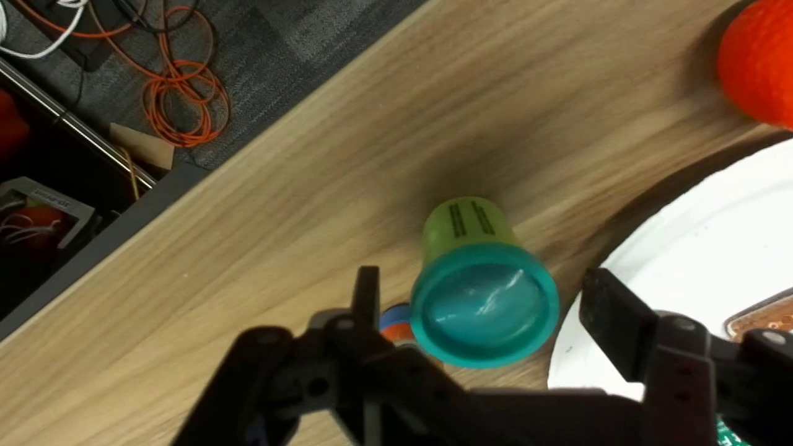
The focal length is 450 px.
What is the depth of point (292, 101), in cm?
128.9
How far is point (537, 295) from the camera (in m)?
0.155
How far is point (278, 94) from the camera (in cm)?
127.6
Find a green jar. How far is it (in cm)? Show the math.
Location: (486, 293)
Endpoints: (419, 272), (558, 299)
Apparent span = √((558 − 419)² + (299 − 272)²) = 142 px
Actual span ≈ 4.7 cm
Depth = focal length × actual span ÷ apparent span = 450 × 4.7 ÷ 142 = 14.9 cm
